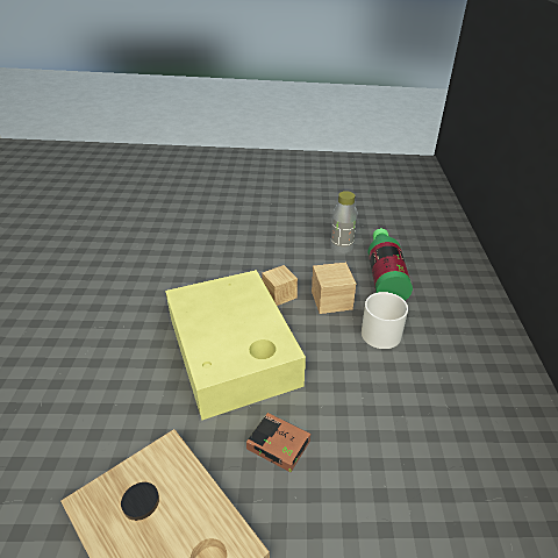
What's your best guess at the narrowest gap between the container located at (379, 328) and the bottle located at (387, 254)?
Approx. 3.9 cm

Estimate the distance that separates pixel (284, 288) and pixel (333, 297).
Approx. 8.2 cm

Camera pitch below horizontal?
Approx. 39°

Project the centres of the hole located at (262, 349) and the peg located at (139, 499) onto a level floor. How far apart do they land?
Approx. 22.1 cm

